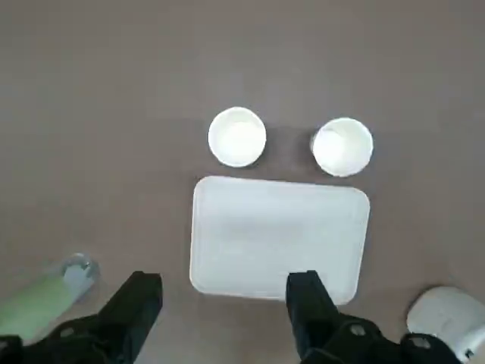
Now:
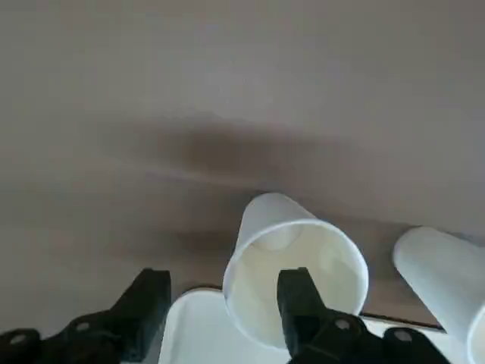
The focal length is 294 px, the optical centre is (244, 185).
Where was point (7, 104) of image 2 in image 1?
[110, 94]
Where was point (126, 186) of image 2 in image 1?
[166, 126]
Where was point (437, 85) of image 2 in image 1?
[314, 51]
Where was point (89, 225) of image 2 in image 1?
[150, 149]
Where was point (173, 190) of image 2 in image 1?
[190, 125]
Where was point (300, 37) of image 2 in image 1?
[240, 40]
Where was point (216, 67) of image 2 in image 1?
[202, 61]
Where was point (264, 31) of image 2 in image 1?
[222, 40]
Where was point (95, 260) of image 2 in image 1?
[155, 168]
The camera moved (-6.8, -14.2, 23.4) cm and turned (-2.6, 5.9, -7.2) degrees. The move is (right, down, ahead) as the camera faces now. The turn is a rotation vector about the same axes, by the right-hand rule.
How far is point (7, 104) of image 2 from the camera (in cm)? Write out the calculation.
In image 1: (110, 94)
Lens distortion: small
With the camera's turn undone = (110, 94) rotated by (2.6, -5.9, 7.2) degrees = (83, 55)
Parallax in x = 83 - 7 = 76 px
Pixels from centre = 83 - 244 = -161 px
Depth = (focal length * move right - pixels from centre * move ahead) / parallax = (294 * (-6.8) - (-161) * 23.4) / 76 = (-1999.2 - (-3767.4)) / 76 = 1768.2 / 76 = 23.3 cm
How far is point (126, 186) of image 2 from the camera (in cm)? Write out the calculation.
In image 1: (166, 126)
Lens distortion: small
With the camera's turn undone = (166, 126) rotated by (2.6, -5.9, 7.2) degrees = (141, 98)
Parallax in y = 98 - 186 = -88 px
Pixels from centre = 98 - 185 = -87 px
Depth = (focal length * move down - pixels from centre * move ahead) / parallax = (294 * (-14.2) - (-87) * 23.4) / (-88) = (-4174.8 - (-2035.8)) / (-88) = -2139 / (-88) = 24.3 cm
